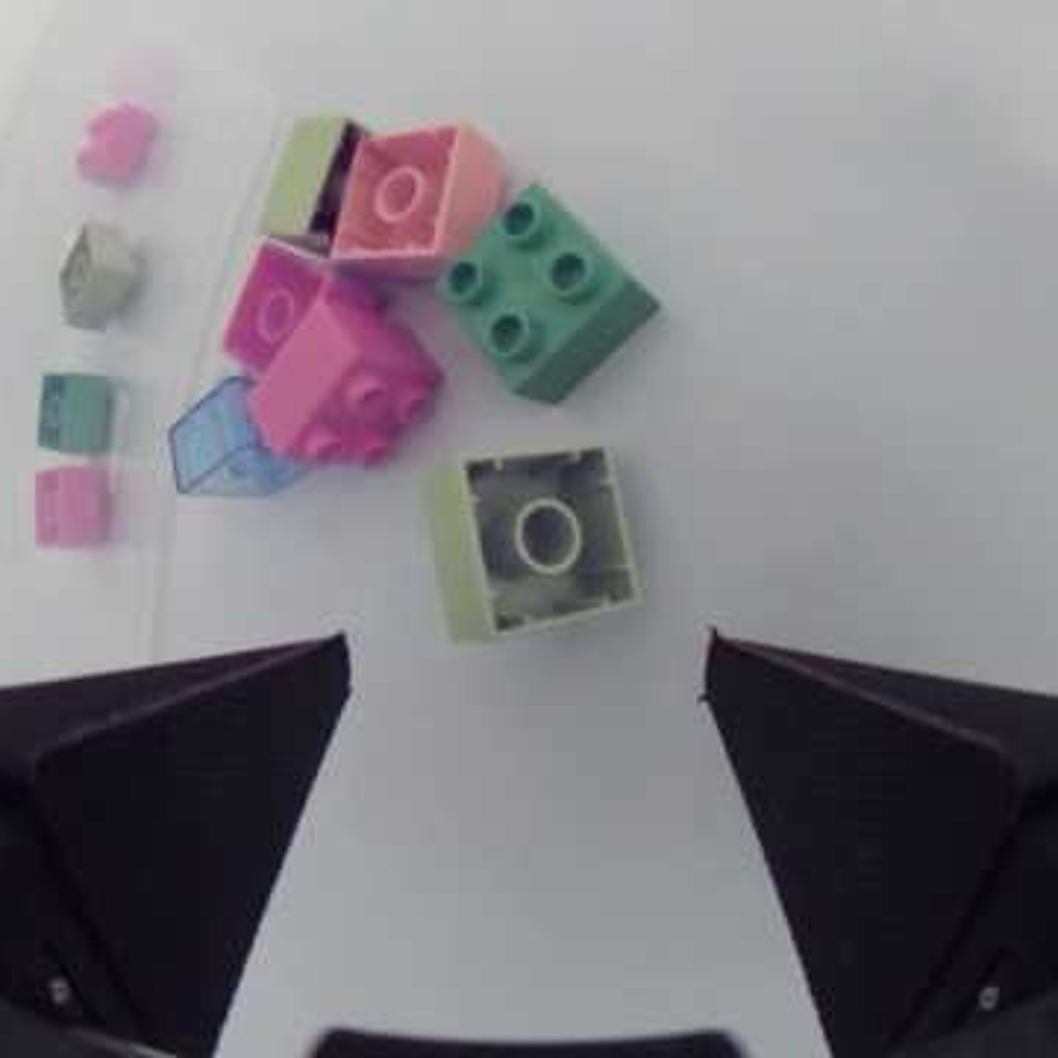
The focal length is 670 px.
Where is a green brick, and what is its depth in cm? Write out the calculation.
Location: (548, 307)
Endpoints: (483, 352), (595, 245)
Span in pixels = √((595 - 483)² + (352 - 245)²) = 155 px
Actual span ≈ 2.9 cm
Distance from the camera = focal length × actual span / span in pixels = 670 × 2.9 / 155 = 12.5 cm
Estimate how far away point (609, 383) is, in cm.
13.6
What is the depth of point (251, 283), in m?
0.159
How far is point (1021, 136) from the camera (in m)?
0.093
